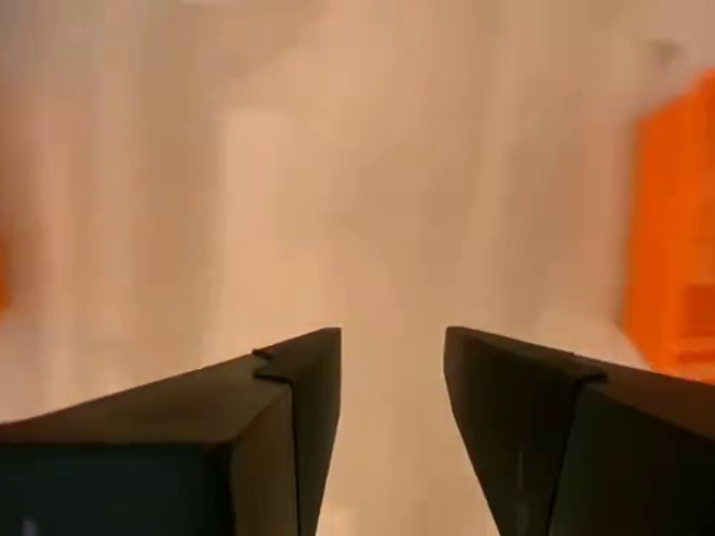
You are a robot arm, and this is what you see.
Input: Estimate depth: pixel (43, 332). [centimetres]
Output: 28.3 centimetres
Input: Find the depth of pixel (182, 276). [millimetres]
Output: 275 millimetres
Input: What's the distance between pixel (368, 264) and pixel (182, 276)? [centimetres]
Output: 10.7 centimetres
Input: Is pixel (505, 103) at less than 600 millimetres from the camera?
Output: yes
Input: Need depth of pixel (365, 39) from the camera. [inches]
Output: 9.8 inches
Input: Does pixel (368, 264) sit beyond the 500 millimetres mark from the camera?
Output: no
